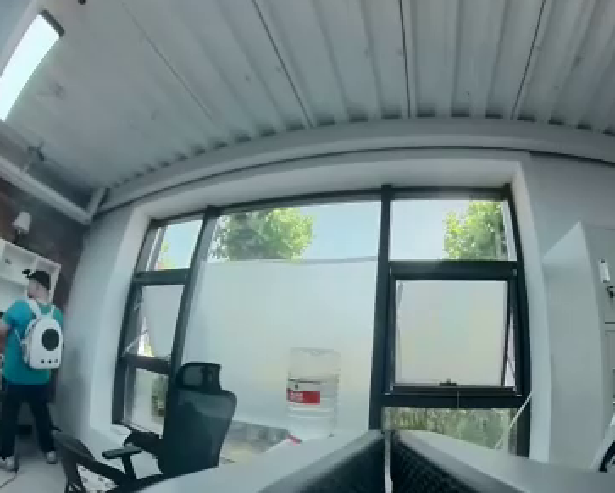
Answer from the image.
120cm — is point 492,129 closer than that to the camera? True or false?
False

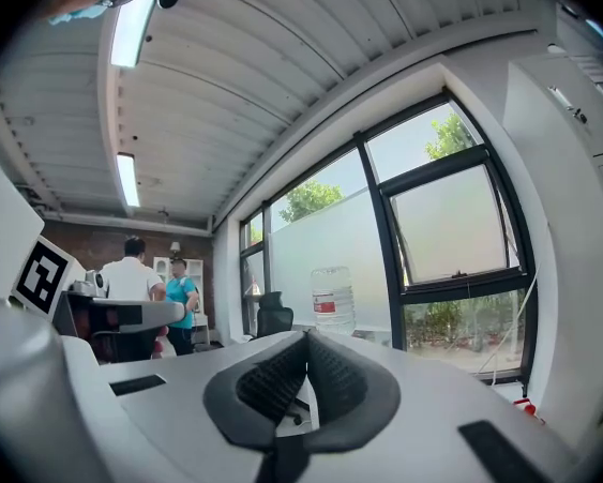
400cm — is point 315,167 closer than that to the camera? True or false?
True

